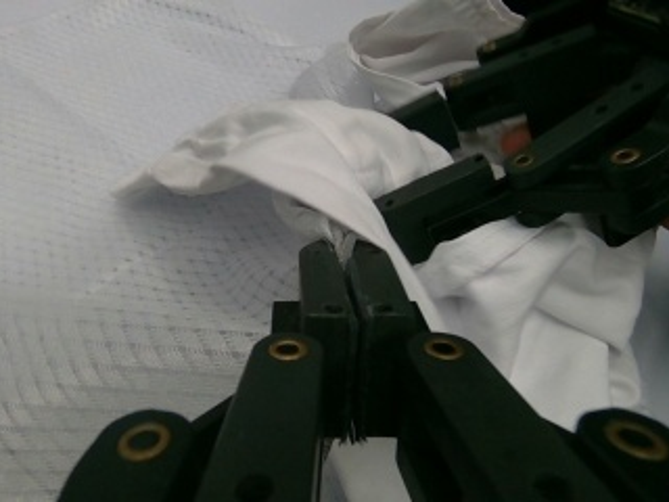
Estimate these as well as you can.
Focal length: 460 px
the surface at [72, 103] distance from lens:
23 centimetres
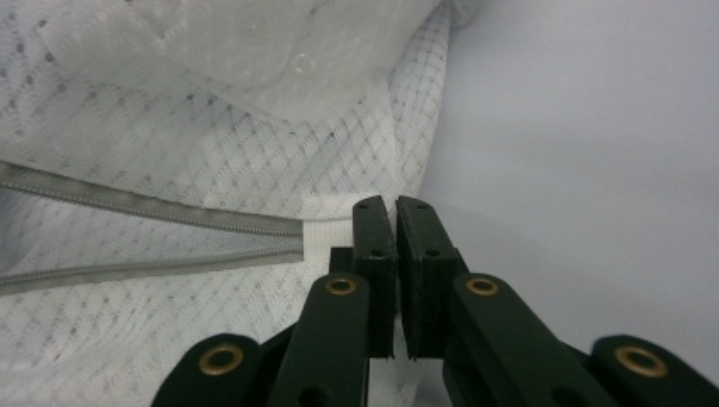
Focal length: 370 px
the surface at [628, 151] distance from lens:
12 centimetres
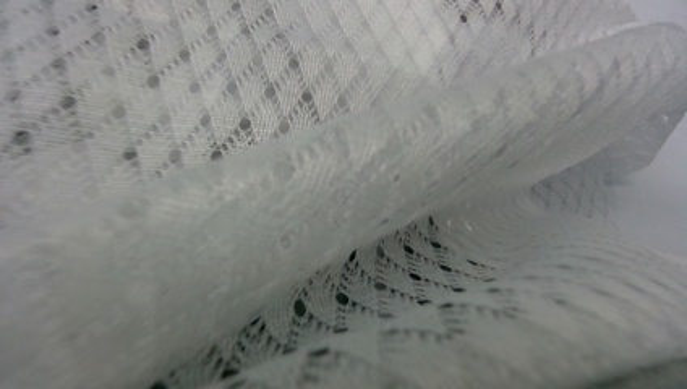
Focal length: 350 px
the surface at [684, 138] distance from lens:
14 centimetres
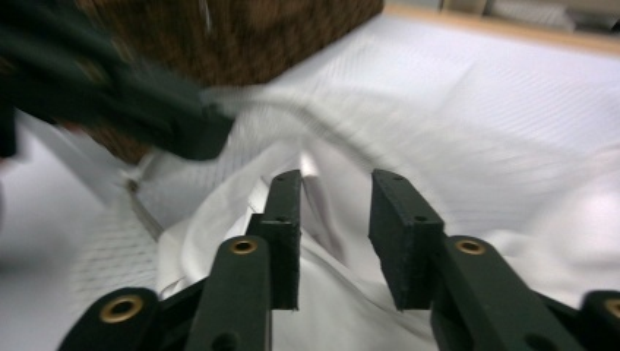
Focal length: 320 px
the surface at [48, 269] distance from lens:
19 centimetres
